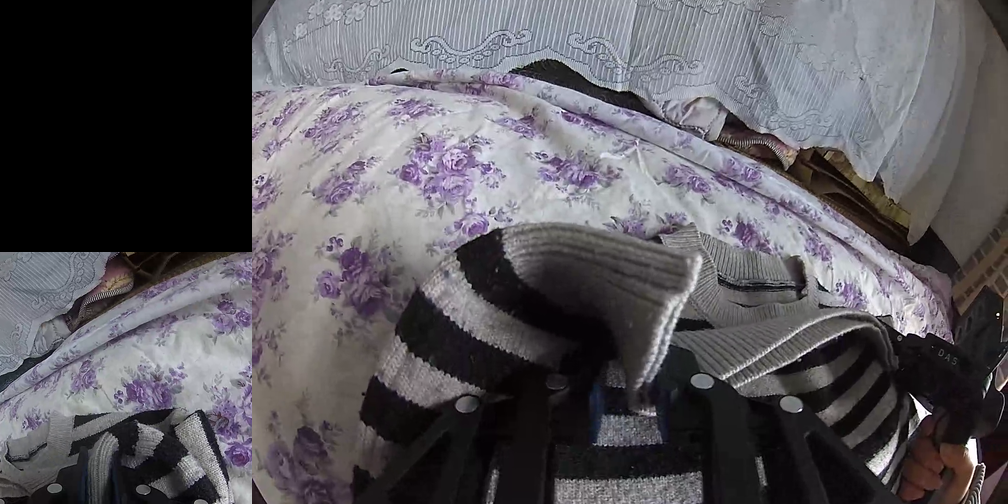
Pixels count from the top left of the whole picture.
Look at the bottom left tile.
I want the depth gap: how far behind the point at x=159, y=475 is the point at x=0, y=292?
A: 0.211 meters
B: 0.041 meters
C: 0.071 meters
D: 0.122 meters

A: 0.211 meters

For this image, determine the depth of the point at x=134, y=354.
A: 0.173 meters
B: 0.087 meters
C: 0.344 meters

A: 0.173 meters

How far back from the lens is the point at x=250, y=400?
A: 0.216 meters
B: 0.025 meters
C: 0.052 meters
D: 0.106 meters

D: 0.106 meters

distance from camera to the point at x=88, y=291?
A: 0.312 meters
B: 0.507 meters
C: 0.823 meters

A: 0.312 meters

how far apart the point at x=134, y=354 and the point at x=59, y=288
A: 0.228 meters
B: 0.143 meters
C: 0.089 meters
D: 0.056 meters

A: 0.228 meters

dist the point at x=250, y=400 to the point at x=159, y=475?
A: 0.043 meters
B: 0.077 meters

B: 0.077 meters

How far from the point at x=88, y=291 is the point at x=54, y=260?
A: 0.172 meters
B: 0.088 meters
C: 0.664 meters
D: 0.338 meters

B: 0.088 meters

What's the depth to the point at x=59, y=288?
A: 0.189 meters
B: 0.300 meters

B: 0.300 meters

